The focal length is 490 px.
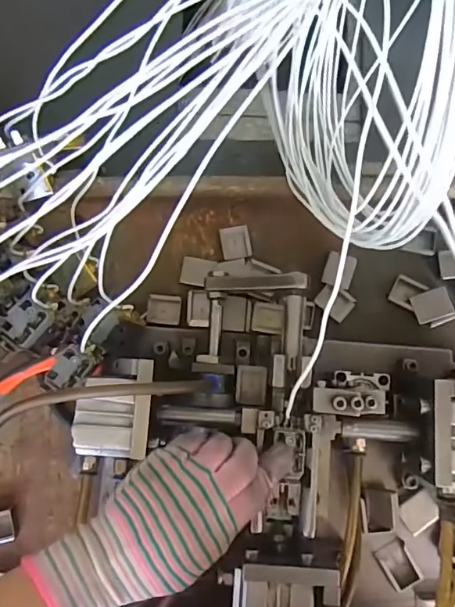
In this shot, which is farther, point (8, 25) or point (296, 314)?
point (8, 25)

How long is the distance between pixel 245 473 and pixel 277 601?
110mm

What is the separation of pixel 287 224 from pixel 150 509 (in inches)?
10.85

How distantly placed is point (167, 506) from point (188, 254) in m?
0.231

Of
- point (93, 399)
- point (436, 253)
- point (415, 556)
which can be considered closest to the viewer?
point (93, 399)

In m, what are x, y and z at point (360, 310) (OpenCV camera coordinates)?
(0.121, 0.006, 0.446)

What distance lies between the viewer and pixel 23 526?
17.06 inches

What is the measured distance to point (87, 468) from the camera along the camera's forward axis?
1.214 feet

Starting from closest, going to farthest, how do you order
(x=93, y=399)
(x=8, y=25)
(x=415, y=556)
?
(x=93, y=399), (x=415, y=556), (x=8, y=25)

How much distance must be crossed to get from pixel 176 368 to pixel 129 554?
158mm

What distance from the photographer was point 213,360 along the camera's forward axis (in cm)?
40.1

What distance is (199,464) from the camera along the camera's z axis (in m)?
0.323

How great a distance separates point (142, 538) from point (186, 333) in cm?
18.0

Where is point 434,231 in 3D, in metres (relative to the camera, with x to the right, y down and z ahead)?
(0.192, -0.067, 0.453)

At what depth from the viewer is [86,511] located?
0.368 meters

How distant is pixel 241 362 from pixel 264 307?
55mm

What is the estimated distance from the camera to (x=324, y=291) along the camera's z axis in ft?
1.452

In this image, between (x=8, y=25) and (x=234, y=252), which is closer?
(x=234, y=252)

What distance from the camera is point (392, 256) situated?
45.0 cm

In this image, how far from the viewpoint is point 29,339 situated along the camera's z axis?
1.131ft

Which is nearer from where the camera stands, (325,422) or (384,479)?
(325,422)

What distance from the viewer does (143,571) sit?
0.304 metres

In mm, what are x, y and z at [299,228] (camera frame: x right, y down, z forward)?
(67, -70, 457)
